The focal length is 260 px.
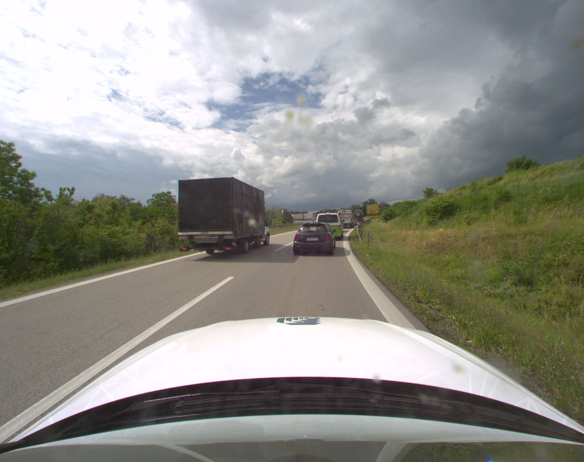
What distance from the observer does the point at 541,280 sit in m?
5.73

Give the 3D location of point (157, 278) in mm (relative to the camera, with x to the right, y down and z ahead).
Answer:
(-3660, 1262, 7269)

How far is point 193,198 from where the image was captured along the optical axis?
1015 centimetres

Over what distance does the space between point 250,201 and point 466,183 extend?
35530 mm

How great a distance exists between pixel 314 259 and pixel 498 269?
5523 millimetres

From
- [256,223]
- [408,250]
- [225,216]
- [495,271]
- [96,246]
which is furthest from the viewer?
[96,246]

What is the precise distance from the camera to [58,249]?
40.4 ft

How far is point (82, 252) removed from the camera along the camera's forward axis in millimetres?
13749

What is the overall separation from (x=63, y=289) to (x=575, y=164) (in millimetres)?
31660

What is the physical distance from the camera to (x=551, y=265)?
6.28 metres

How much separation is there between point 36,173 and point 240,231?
15748mm

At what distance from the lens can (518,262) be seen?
22.5 ft

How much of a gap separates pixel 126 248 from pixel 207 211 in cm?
851

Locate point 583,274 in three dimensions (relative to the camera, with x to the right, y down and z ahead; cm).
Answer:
(618, 90, 555)

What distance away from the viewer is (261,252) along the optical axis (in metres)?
12.6

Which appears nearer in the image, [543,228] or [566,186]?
[543,228]

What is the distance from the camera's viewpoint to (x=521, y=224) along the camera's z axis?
9.68 m

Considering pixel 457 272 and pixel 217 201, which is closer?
pixel 457 272

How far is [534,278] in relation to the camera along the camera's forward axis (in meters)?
5.88

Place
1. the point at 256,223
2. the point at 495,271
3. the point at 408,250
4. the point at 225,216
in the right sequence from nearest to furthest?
the point at 495,271 → the point at 225,216 → the point at 408,250 → the point at 256,223

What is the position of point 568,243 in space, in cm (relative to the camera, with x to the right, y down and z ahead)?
(678, 29, 639)

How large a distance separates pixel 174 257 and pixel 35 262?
6159mm
